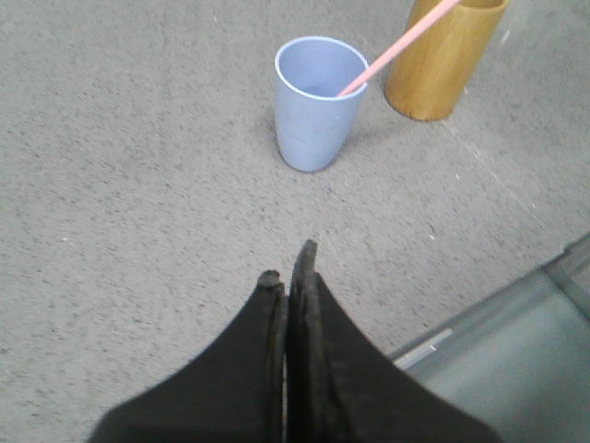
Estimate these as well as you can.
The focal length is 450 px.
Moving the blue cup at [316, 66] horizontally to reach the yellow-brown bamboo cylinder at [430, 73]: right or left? right
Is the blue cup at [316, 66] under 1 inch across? no
